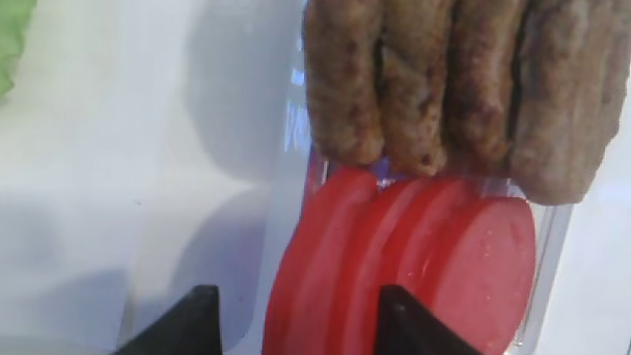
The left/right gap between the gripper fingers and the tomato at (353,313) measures 1.6 centimeters to the right.
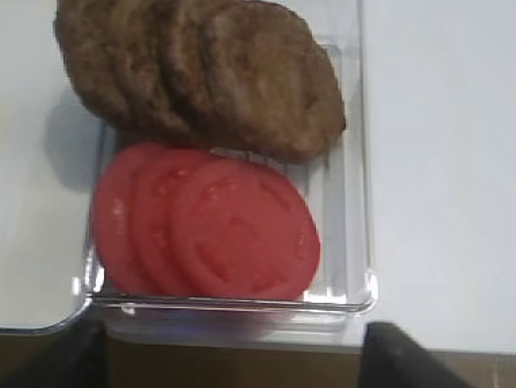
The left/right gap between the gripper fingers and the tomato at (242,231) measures 0.5 centimeters to the right.
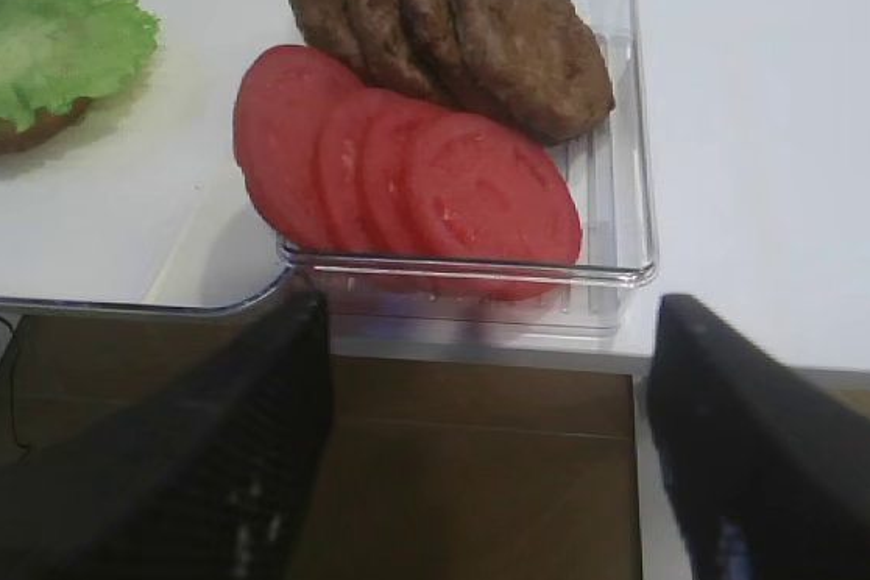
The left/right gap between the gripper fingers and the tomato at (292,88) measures 7.3 centimeters to the left.
